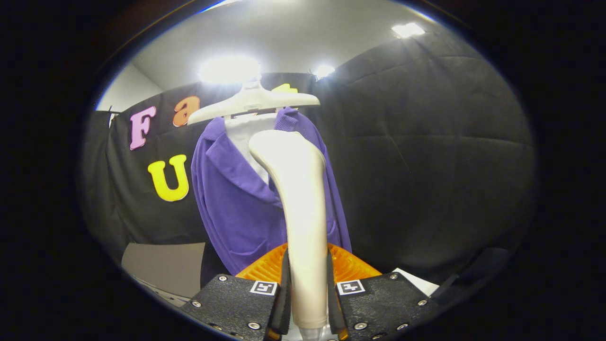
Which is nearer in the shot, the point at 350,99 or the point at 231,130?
the point at 231,130

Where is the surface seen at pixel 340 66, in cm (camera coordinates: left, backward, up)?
(-23.0, -78.1, 86.3)

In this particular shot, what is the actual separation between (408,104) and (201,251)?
100.9 centimetres

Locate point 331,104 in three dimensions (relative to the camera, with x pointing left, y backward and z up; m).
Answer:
(-0.175, -0.984, 0.584)

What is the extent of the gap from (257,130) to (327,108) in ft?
2.80

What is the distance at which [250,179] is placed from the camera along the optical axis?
1.102 feet

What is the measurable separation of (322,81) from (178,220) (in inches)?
61.24

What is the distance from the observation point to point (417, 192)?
1.754ft

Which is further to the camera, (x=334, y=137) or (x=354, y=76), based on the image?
(x=334, y=137)

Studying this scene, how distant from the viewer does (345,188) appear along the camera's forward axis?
1.00 metres

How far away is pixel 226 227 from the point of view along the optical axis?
1.105 feet

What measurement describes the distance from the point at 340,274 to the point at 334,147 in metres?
1.03

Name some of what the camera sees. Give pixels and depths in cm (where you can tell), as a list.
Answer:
- cream steamer (298, 199): 12.6 cm
- wall (426, 166): 48.4 cm
- purple garment (236, 203): 34.3 cm
- hanger (253, 102)

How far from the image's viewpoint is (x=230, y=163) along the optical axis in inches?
12.53

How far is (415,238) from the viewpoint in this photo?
0.54m

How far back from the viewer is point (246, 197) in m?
0.34

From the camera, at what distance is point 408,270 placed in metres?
0.54

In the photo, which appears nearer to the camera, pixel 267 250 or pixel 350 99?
pixel 267 250
